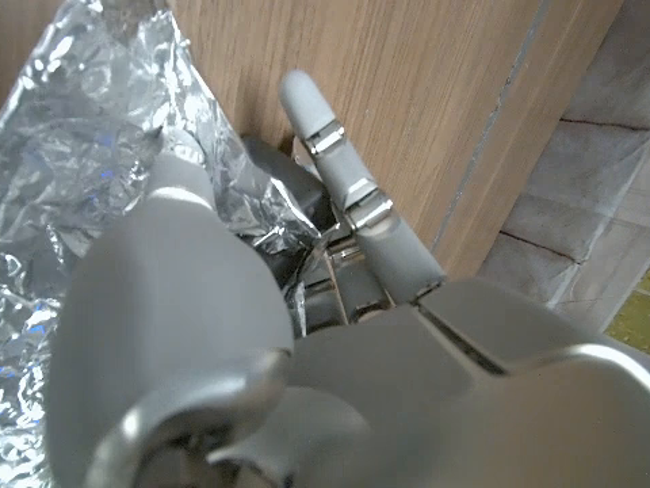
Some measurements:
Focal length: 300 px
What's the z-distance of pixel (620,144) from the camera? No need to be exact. 52 centimeters
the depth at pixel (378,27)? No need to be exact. 19 centimeters
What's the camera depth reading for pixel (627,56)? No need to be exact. 47 centimeters
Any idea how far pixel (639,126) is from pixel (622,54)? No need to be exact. 11 centimeters
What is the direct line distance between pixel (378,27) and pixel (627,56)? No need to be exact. 47 centimeters
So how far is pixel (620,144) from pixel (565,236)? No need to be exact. 14 centimeters
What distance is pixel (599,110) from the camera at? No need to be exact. 49 centimeters
